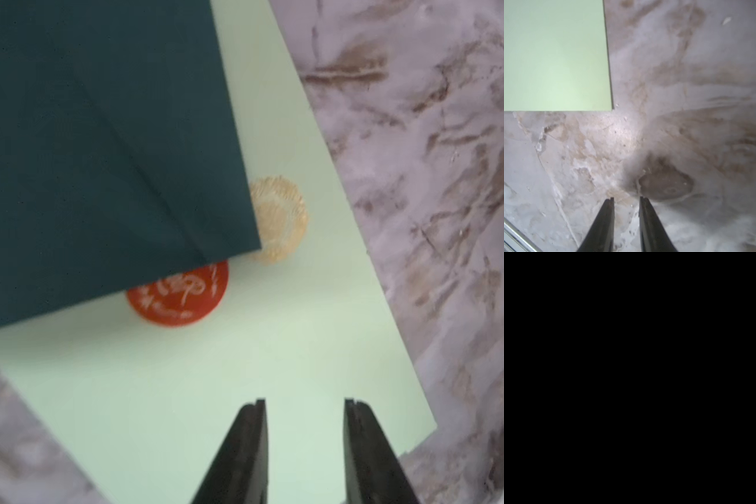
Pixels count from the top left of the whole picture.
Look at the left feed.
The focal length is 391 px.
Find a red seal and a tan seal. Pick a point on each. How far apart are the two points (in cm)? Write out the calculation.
Red seal: at (179, 295), depth ~ 12.0 cm
Tan seal: at (280, 216), depth ~ 12.7 cm
Offset across the image ~ 3.8 cm
Depth offset = 12.7 - 12.0 = 0.7 cm
Straight-line distance = sqrt(offset across the image**2 + depth offset**2) = sqrt(3.8**2 + 0.7**2) = 3.9 cm
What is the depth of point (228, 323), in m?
0.127
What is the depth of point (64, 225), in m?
0.105
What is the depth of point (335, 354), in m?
0.144
